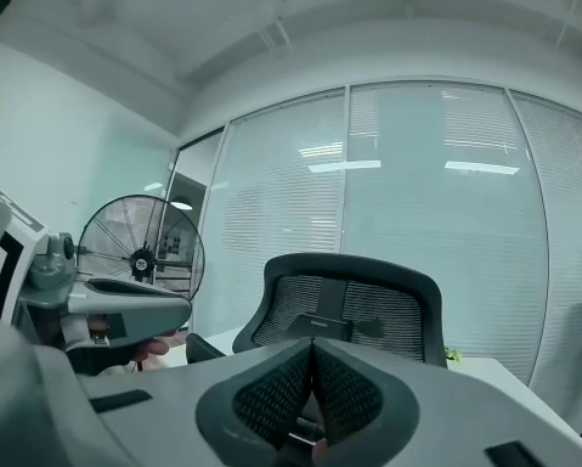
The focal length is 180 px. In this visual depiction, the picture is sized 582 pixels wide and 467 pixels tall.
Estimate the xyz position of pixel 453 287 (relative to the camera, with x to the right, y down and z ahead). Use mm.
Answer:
(717, 233, 611)

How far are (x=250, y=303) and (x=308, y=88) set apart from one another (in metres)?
1.585

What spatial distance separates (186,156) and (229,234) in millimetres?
1396

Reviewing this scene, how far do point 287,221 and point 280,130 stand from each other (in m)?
0.683

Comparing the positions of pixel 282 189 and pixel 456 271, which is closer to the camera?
pixel 456 271

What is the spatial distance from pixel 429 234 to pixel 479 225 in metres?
0.249

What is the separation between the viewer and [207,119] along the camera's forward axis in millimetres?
1780

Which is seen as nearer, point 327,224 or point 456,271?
point 456,271

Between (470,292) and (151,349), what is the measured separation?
3.355 feet

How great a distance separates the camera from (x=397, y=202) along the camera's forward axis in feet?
2.603

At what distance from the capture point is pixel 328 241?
0.946 m

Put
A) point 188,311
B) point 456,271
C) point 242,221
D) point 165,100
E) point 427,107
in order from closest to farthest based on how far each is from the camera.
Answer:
1. point 188,311
2. point 456,271
3. point 427,107
4. point 242,221
5. point 165,100

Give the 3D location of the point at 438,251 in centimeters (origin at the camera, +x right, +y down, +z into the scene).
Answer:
(65.7, 7.2, 67.2)

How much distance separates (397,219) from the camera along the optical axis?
2.571 ft

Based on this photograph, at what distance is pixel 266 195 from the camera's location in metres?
1.188

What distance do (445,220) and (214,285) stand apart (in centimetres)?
149.5

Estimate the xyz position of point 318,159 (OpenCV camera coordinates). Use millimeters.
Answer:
(160, -439, 1048)

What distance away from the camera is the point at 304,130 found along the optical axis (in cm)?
113.3

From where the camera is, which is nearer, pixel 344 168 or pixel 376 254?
pixel 376 254

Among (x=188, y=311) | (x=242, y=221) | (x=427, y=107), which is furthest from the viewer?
(x=242, y=221)

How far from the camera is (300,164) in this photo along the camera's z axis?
1101 millimetres

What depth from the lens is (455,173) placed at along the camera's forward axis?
0.666 metres

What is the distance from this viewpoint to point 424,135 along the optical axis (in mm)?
757
